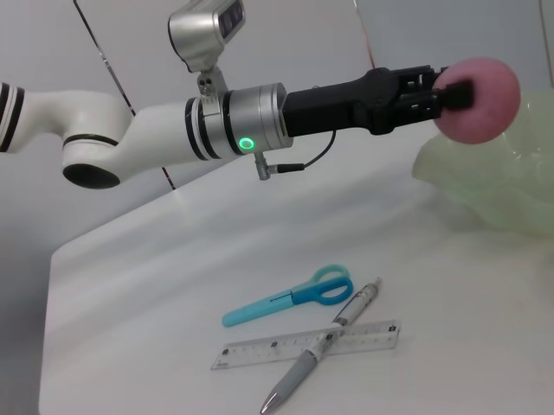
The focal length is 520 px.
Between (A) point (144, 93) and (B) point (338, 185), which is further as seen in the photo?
(A) point (144, 93)

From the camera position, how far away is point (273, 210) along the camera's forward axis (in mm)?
660

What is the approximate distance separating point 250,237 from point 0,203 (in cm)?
40.8

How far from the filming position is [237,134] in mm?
454

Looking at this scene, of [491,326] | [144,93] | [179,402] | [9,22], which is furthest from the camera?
[144,93]

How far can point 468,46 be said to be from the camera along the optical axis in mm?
656

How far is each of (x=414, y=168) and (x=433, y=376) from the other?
0.222 meters

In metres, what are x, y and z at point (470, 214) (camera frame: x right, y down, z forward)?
(0.176, 0.006, 0.494)

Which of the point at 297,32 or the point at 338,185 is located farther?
the point at 297,32

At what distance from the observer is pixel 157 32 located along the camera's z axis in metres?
0.779

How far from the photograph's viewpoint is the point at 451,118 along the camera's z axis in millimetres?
401

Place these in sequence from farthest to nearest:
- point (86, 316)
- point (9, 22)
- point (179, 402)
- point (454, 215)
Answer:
point (9, 22)
point (86, 316)
point (454, 215)
point (179, 402)

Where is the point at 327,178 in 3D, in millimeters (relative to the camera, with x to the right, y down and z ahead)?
(59, -39, 686)

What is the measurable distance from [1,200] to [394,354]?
2.103 feet

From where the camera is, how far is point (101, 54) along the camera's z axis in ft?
2.509

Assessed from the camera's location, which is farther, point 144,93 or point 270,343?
point 144,93

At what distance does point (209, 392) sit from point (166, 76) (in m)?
0.538

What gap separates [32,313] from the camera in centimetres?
84.0

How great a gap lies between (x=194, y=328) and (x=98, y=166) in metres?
0.175

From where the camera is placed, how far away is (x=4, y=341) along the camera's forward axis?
2.755 feet

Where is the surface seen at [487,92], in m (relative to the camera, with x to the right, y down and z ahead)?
(0.147, -0.084, 0.380)

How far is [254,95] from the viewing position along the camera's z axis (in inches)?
17.64

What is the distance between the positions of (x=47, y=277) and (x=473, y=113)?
0.698m
